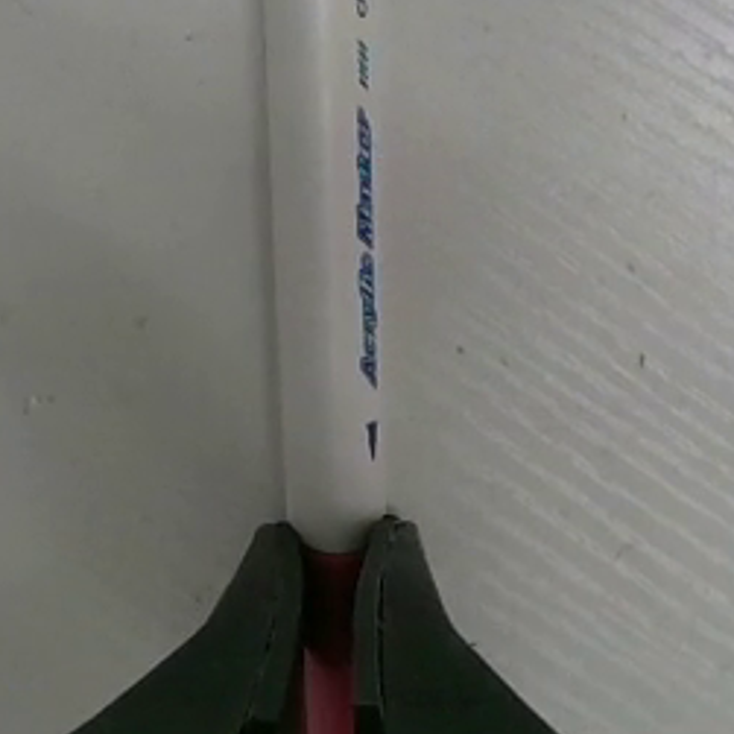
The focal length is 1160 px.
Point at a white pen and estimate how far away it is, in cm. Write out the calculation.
Location: (320, 188)
Edges: (276, 258), (375, 256)
Apparent span = √((375 − 276)² + (258 − 256)²) = 99 px
True span ≈ 1.2 cm
Depth = focal length × true span ÷ apparent span = 1160 × 1.2 ÷ 99 = 14.1 cm
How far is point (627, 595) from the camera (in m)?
0.149
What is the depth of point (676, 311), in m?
0.141
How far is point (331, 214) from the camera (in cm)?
13.7
